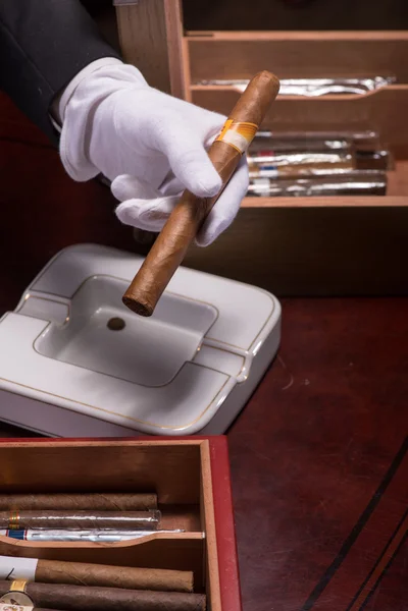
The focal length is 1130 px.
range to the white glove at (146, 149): 676 millimetres
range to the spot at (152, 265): 583 millimetres
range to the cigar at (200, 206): 620 millimetres
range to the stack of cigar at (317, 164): 829 millimetres
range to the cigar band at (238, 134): 631 millimetres
